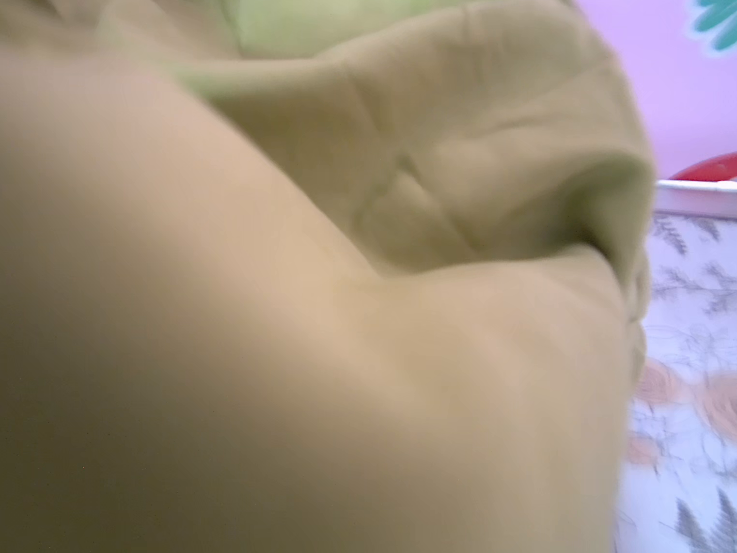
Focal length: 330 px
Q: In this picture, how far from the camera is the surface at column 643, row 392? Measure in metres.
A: 0.234
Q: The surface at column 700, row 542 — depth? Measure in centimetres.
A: 20.2
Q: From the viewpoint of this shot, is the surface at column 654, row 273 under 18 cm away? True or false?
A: False.
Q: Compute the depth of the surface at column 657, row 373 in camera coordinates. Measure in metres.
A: 0.235
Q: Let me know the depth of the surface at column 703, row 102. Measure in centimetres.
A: 23.7
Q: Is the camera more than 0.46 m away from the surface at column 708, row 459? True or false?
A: False.
